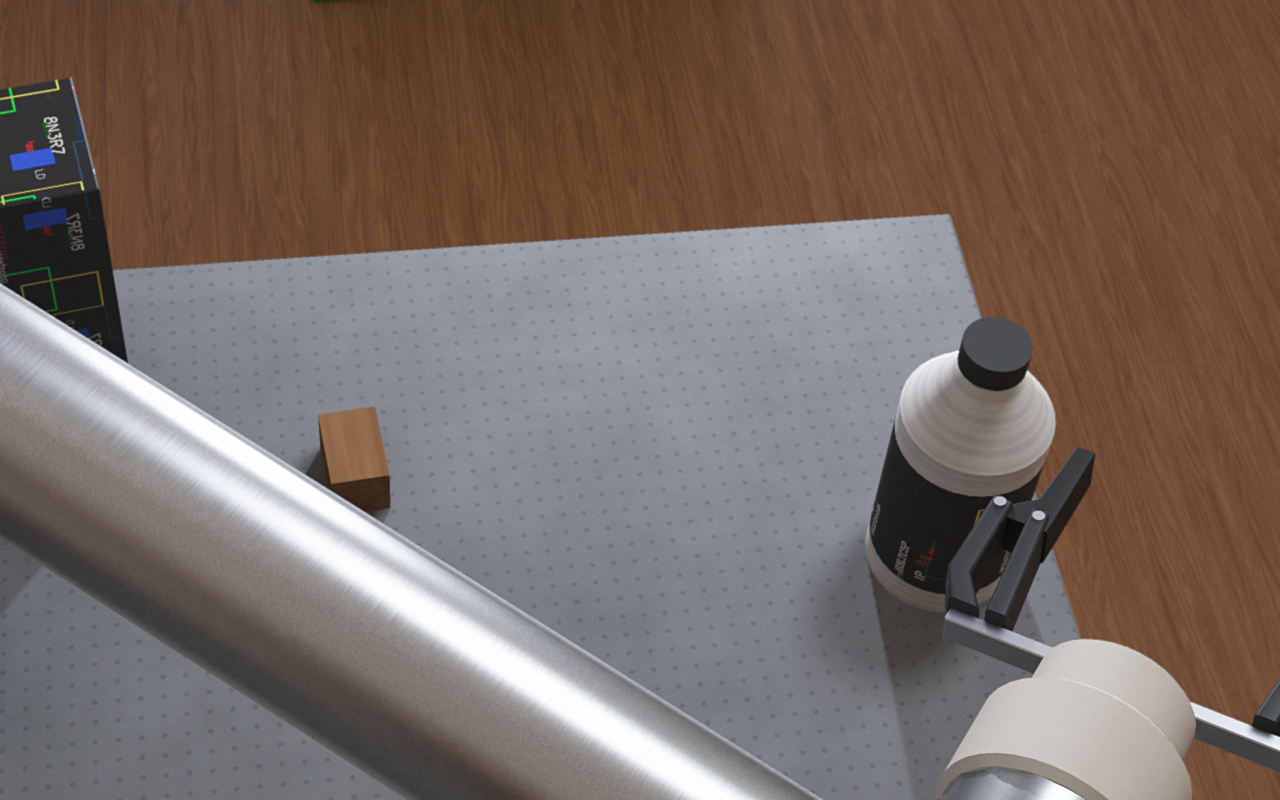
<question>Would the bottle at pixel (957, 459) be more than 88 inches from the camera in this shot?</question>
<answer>no</answer>
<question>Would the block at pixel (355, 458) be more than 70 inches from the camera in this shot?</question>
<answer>no</answer>
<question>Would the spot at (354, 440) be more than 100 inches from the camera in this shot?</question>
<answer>no</answer>
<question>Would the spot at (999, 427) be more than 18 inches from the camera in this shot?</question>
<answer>yes</answer>
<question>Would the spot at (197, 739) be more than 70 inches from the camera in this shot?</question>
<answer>no</answer>
